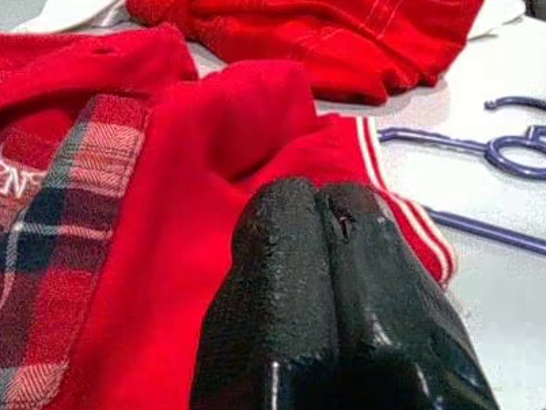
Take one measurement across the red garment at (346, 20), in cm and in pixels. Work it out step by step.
Real span ≈ 29.4 cm
Opposite edges: (128, 7), (469, 28)
Span in pixels = √((469 - 128)² + (28 - 7)²) = 342 px
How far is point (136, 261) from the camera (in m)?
0.154
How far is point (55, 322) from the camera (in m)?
0.137
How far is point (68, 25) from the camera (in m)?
0.490
